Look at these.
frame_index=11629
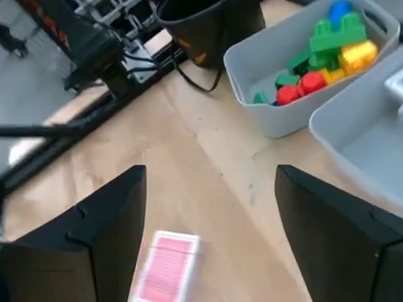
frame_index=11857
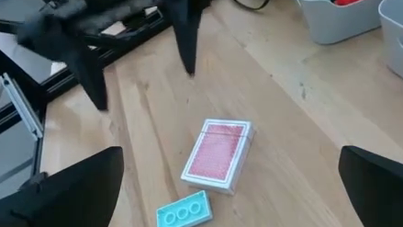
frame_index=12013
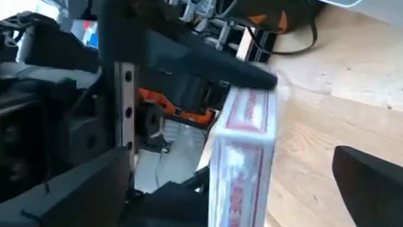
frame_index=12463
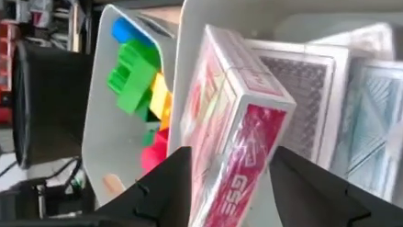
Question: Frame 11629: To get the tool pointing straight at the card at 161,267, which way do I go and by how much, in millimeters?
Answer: 31 left and 243 down

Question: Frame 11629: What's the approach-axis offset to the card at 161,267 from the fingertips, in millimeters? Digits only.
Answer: 209

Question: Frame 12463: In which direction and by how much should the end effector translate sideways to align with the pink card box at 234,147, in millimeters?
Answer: 1 right

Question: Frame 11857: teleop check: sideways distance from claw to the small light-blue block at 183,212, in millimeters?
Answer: 32 left

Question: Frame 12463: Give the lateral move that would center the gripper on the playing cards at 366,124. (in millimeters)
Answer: 65 right

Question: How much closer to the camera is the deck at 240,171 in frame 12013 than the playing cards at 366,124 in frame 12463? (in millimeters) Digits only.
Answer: 48

